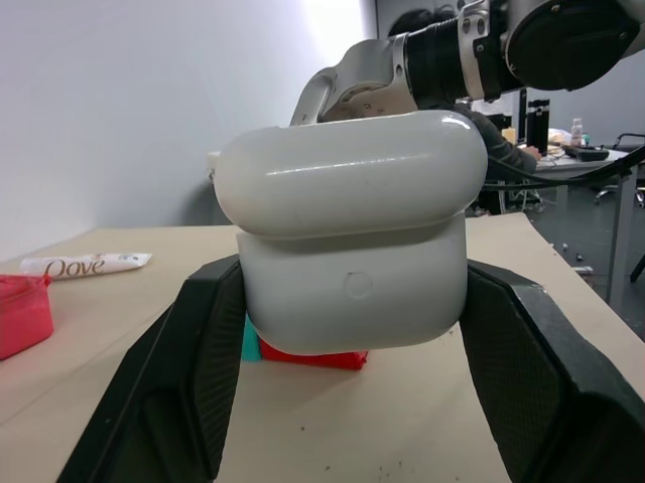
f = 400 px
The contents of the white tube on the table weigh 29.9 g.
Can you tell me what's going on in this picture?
A glossy, rounded white object sits between two black gripper jaws above a pale tabletop, with a robot arm and an office-like room behind it.

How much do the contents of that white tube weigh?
29.9 g

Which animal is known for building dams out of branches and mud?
The beaver

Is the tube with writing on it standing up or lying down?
Lying down

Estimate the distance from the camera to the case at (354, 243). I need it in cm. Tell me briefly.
About 8.3 cm from the camera.

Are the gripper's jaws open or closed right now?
The jaws are open, with a wide gap between them.

